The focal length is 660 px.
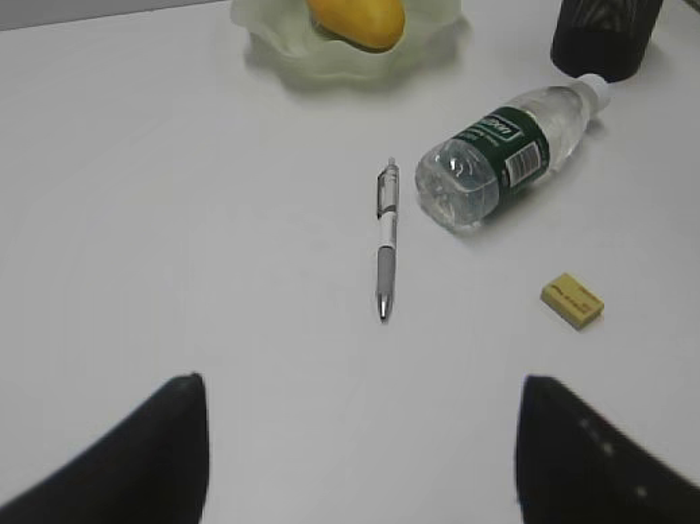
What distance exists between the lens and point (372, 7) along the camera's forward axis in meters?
0.58

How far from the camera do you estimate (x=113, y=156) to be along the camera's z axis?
1.726 ft

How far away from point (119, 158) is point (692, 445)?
44.1cm

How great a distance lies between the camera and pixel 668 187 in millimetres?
492

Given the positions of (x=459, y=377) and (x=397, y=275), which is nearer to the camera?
(x=459, y=377)

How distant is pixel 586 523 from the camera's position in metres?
0.09

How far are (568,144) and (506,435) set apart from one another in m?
0.22

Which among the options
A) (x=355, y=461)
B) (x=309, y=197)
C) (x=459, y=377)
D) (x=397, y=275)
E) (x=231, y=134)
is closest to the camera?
(x=355, y=461)

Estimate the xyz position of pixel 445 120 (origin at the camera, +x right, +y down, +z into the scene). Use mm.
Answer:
(79, -117, 547)

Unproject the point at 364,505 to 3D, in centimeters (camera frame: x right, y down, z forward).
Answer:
(0.8, 12.7, 34.9)

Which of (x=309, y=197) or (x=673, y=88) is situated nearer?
(x=309, y=197)

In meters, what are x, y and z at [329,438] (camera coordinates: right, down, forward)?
(-0.011, 0.098, 0.373)

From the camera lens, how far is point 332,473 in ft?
1.18

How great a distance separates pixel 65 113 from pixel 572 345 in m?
0.44

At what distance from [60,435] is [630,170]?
43.0 cm

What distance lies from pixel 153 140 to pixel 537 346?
339 millimetres

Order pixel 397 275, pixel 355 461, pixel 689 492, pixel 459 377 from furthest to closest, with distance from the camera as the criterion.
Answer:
pixel 397 275
pixel 459 377
pixel 355 461
pixel 689 492

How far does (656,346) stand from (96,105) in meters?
0.47

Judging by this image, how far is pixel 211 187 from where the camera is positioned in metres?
0.50

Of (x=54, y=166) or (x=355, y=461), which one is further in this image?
(x=54, y=166)

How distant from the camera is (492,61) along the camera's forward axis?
1.965 feet

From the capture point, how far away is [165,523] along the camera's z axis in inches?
3.88

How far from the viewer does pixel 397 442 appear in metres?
0.37
